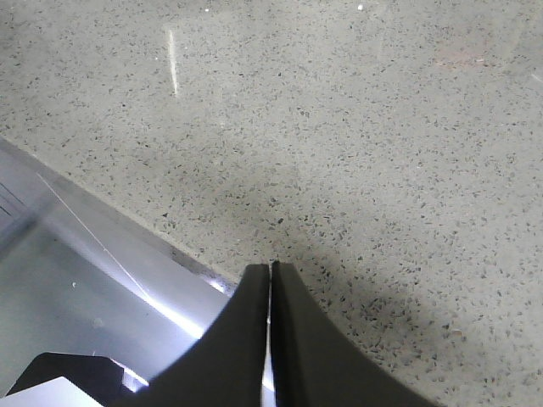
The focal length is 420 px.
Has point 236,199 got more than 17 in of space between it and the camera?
Nope
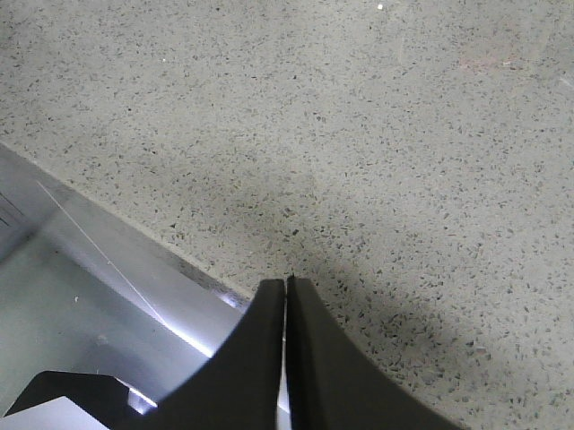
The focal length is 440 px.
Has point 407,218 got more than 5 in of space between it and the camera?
Yep
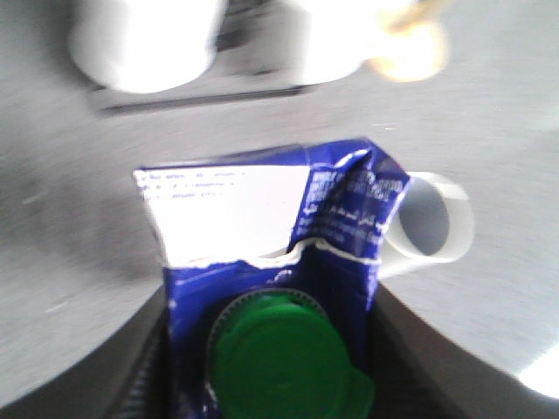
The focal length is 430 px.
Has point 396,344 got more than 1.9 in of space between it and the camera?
Yep
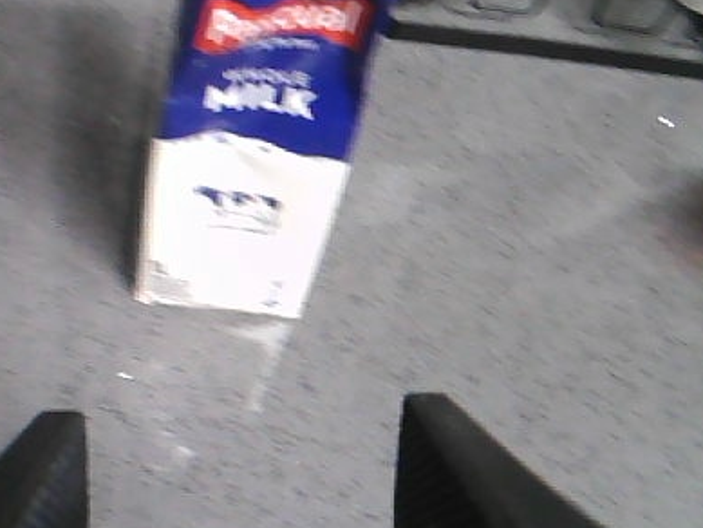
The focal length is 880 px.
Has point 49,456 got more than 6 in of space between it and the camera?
Nope
